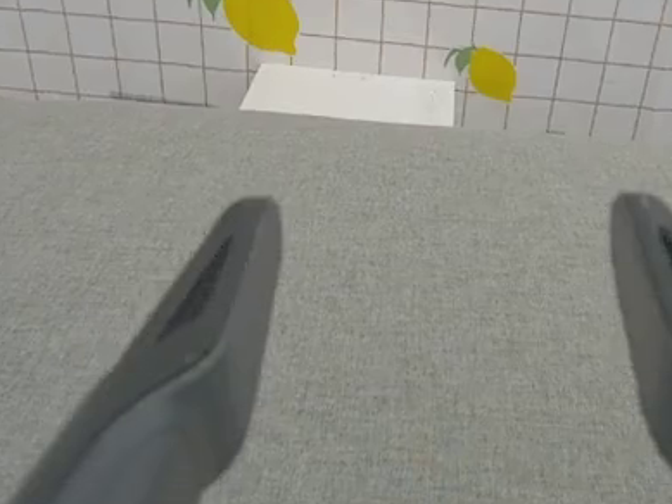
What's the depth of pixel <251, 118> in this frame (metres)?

Roughly 0.423 m.

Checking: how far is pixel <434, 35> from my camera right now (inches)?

I'd estimate 34.0 in.

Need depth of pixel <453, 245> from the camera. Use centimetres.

Roughly 33.3 cm from the viewpoint.

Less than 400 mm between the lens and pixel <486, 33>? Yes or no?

no

